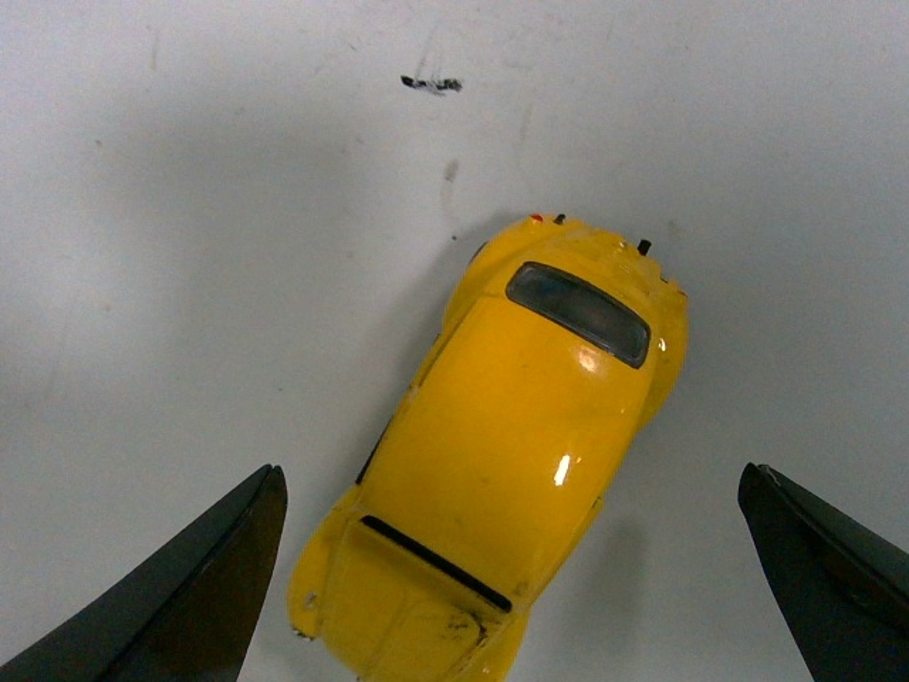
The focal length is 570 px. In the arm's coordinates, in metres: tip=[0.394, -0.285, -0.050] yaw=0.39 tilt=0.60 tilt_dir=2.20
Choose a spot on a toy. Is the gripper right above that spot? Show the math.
Toy: pixel (557, 354)
Going straight down, the gripper lands at: (503, 468)
Offset right in the picture: about 0.009 m
Offset up in the picture: about 0.020 m
Picture right, in the arm's axes = (cos(yaw), sin(yaw)) = (cos(0.39), sin(0.39)) = (0.925, 0.380)
Picture up, in the arm's axes = (-sin(yaw), cos(yaw)) = (-0.380, 0.925)
Move = offset right * picture right + offset up * picture up = 0.009 * (0.925, 0.380) + 0.020 * (-0.380, 0.925) = (0.001, 0.022) m
Target = tip + move = (0.394, -0.285) + (0.001, 0.022) = (0.395, -0.263) m
Distance to move = sqrt(0.001^2 + 0.022^2) = 0.022 m
Lined up (within 0.02 m)? 0.022 >= 0.02, so no
